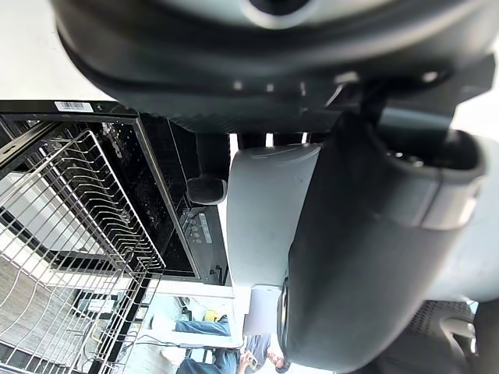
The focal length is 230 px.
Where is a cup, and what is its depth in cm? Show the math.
Position in the image: (265, 211)
Edge pixels: (239, 286), (278, 145)
Size in the image = √((278 - 239)² + (286 - 145)²) = 146 px
Real size ≈ 6.2 cm
Depth = focal length × real size / size in the image = 230 × 6.2 / 146 = 9.8 cm
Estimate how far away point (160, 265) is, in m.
0.76
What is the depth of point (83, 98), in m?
0.37
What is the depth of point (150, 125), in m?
0.39
